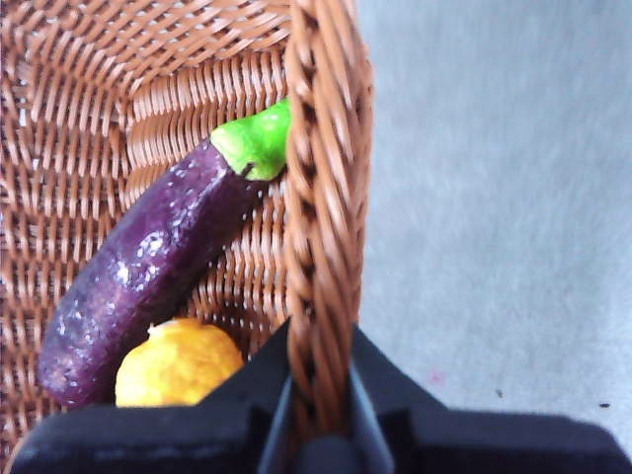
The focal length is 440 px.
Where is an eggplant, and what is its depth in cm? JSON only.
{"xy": [158, 268], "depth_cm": 17.8}
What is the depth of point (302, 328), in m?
0.096
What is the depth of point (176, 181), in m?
0.178
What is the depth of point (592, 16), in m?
0.282
